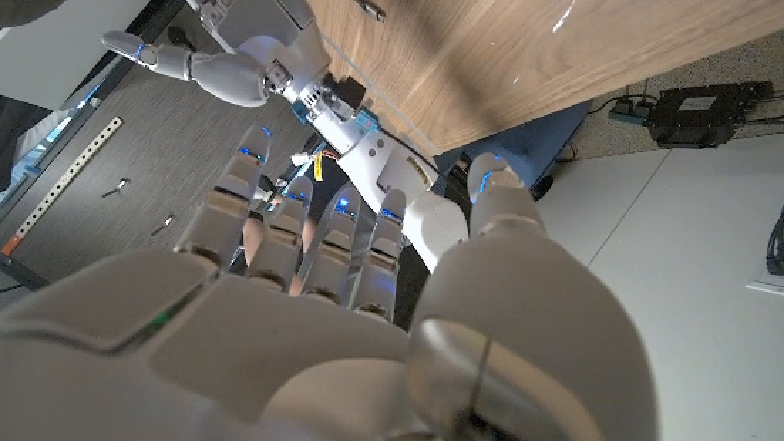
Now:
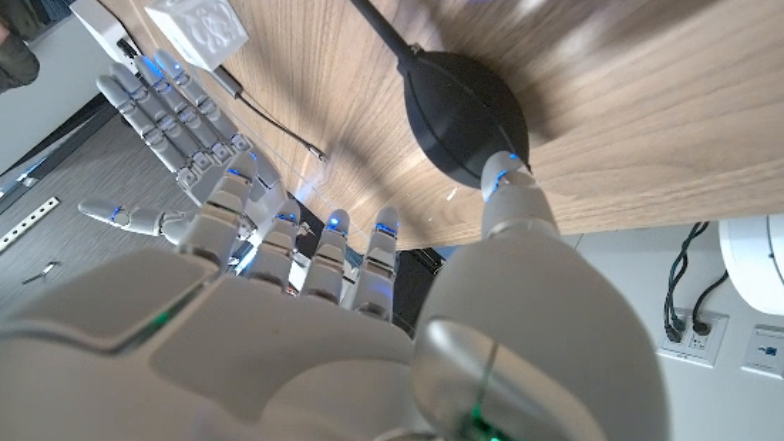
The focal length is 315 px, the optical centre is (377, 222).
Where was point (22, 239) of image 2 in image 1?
[96, 157]
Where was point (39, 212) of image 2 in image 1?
[106, 131]
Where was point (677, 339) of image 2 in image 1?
[781, 271]
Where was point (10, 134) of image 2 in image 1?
[72, 52]
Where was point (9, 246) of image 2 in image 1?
[87, 163]
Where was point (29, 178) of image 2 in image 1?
[94, 98]
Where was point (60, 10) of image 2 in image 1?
out of view
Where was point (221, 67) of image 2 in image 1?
out of view
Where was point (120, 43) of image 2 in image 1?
out of view
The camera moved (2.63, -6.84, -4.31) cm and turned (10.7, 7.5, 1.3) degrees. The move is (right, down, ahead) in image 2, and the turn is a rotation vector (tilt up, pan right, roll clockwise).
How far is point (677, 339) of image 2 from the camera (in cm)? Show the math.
In image 1: (781, 271)
Lens distortion: small, but non-square pixels can throw off triangulation
Estimated depth ≈ 96.7 cm
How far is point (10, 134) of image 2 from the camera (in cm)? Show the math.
In image 1: (72, 52)
Lens distortion: small, but non-square pixels can throw off triangulation
Estimated depth ≈ 155.5 cm
